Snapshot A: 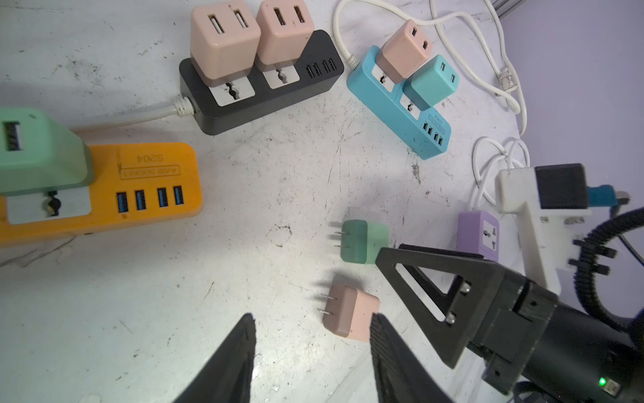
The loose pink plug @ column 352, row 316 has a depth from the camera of 8.3 in.
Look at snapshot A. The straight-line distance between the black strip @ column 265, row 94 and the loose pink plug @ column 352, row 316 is 8.0 in.
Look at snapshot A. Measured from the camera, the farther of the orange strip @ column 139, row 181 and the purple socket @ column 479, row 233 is the purple socket.
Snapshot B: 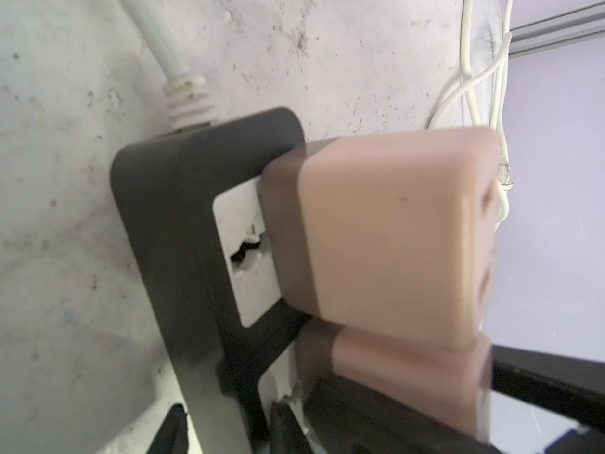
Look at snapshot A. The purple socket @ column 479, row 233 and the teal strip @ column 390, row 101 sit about 8.4 in from each other.
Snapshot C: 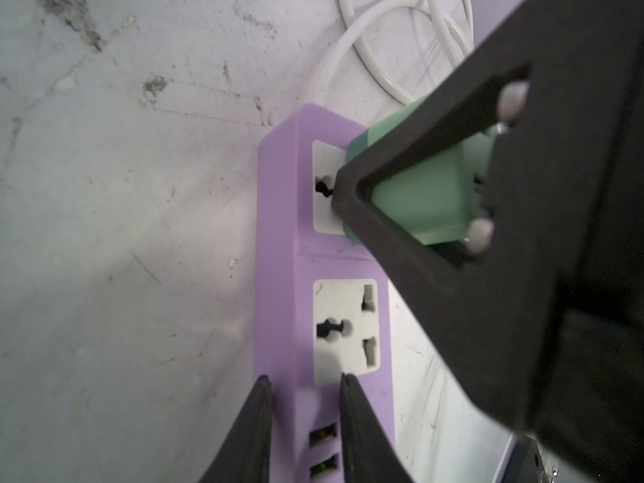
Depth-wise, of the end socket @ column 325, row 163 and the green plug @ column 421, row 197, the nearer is the green plug.
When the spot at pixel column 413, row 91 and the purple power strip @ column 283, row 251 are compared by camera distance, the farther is the spot at pixel column 413, row 91.
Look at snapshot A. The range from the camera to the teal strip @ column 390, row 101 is 11.0 in.
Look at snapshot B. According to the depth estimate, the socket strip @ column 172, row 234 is 2.9 in from the camera.
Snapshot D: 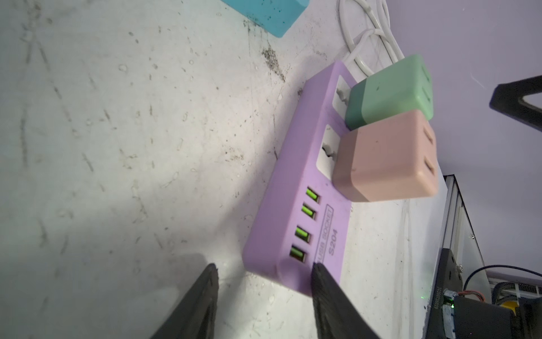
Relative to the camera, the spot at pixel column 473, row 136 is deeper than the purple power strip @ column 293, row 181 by 11.5 in.
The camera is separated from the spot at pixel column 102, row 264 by 3.0 in.
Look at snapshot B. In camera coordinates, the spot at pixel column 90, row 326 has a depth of 3.0 in.
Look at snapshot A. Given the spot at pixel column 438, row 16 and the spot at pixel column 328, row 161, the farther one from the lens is the spot at pixel column 438, row 16.
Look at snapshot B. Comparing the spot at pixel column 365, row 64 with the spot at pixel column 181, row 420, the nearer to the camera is the spot at pixel column 181, row 420.
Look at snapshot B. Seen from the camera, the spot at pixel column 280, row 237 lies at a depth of 3.4 in.
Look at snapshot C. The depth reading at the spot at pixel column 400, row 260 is 2.7 in.
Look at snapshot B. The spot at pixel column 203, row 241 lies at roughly 2.8 in from the camera.
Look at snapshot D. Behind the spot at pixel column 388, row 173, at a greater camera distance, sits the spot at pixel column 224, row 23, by 1.4 in.
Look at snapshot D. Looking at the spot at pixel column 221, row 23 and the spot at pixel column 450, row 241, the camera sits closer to the spot at pixel column 221, row 23.
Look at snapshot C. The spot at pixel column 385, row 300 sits 4.6 in from the camera.
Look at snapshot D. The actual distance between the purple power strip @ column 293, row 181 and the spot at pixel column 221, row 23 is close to 4.4 in.
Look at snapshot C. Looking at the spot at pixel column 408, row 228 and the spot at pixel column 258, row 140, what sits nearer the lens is the spot at pixel column 408, row 228.
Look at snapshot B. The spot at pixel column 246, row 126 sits 3.1 in from the camera.
